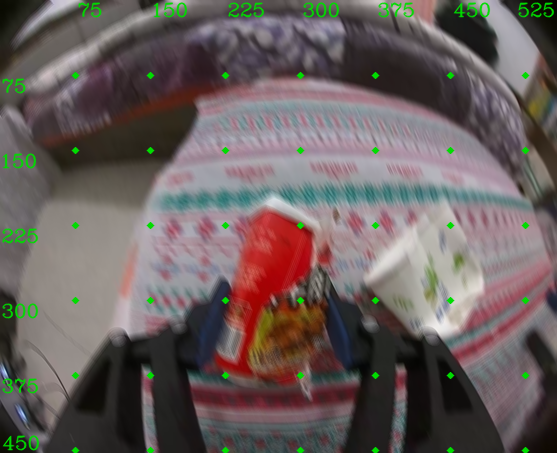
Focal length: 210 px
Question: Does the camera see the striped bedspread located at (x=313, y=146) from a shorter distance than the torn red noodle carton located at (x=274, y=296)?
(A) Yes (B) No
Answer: B

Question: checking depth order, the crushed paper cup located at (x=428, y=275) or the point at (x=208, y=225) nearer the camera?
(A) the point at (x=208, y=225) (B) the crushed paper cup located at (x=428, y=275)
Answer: B

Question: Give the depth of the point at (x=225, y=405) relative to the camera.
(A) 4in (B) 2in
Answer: A

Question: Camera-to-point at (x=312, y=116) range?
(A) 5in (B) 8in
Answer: B

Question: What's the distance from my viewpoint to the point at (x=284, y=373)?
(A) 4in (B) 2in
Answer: A

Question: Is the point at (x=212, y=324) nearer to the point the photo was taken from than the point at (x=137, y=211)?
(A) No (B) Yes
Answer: B

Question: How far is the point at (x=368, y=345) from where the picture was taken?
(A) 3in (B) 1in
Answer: A

